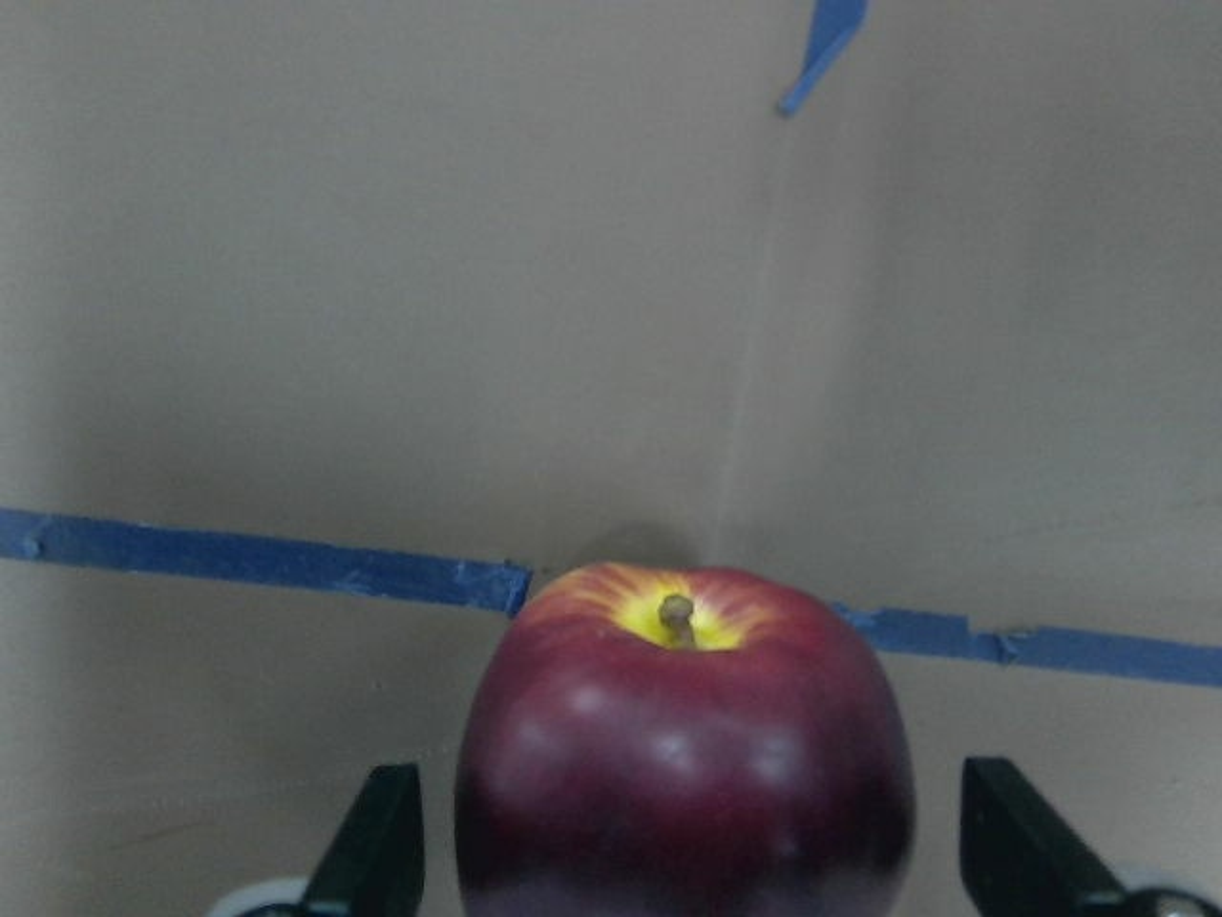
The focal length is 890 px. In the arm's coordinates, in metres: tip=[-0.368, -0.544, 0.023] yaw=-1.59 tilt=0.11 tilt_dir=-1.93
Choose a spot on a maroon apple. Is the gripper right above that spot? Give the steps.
Maroon apple: pixel (684, 744)
Going straight down, the gripper lands at: (661, 710)
Gap right in the picture ≈ -0.006 m, ignoring height (the point only appears right of the landing spot because of the viewpoint)
Gap up in the picture ≈ 0.025 m, ignoring height (the point only appears below the landing spot because of the viewpoint)
Picture right, in the arm's axes = (cos(yaw), sin(yaw)) = (cos(-1.59), sin(-1.59)) = (-0.019, -1.000)
Picture up, in the arm's axes = (-sin(yaw), cos(yaw)) = (1.000, -0.019)
Move = gap right × picture right + gap up × picture up = -0.006 × (-0.019, -1.000) + 0.025 × (1.000, -0.019) = (0.025, 0.006) m
Target = tip + move = (-0.368, -0.544) + (0.025, 0.006) = (-0.343, -0.538) m
Distance to move = √(0.025² + 0.006²) = 0.026 m
Lined up (within 0.02 m)? 0.026 ≥ 0.02, so no
